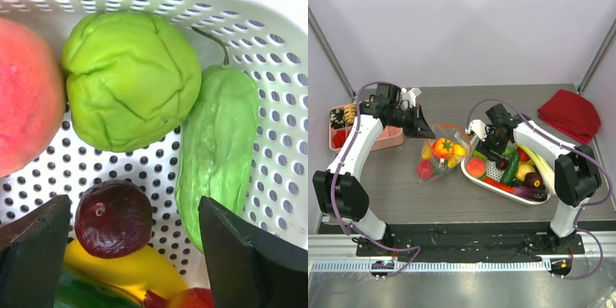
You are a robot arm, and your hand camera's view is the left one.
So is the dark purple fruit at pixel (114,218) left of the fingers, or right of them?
For the dark purple fruit at pixel (114,218), it's left.

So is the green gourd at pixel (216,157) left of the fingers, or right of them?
For the green gourd at pixel (216,157), it's right.

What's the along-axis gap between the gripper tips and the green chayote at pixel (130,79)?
Approx. 1.0 inches.

